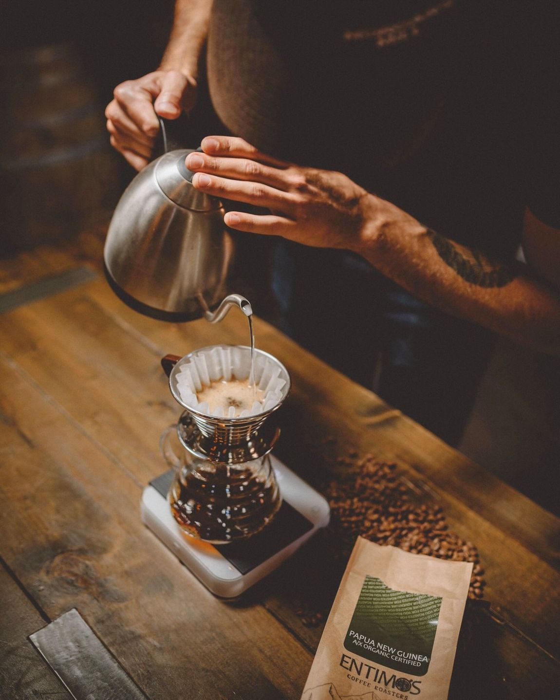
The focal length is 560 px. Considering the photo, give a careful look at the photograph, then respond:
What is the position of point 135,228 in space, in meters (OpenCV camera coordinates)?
(-0.22, -0.19, 0.86)

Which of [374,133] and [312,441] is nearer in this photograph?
[374,133]

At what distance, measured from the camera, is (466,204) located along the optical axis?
135cm

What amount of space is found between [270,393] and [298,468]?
0.33 meters

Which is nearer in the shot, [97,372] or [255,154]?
[255,154]

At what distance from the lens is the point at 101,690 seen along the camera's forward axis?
30.2 inches

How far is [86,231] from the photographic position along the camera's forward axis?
5.94ft

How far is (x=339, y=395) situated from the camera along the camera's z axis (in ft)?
4.17

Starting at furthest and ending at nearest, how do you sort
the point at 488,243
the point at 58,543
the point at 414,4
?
the point at 488,243 → the point at 58,543 → the point at 414,4

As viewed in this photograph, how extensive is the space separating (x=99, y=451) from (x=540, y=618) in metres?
0.84

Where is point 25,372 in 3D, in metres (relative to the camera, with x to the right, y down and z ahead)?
(-0.58, 0.05, 1.28)

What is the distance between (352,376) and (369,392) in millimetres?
458

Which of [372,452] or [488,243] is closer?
[372,452]

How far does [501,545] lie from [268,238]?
1848 millimetres

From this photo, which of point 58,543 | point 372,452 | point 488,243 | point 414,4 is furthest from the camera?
point 488,243

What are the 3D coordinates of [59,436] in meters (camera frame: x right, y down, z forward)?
(-0.45, 0.18, 1.14)

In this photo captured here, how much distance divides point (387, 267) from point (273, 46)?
0.49m

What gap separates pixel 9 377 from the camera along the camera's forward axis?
126 cm

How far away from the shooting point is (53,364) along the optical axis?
1307mm

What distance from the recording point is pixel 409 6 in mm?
789

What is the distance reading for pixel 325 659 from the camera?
793mm

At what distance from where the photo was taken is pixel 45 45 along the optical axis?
2166 mm

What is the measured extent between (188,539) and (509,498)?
620 mm
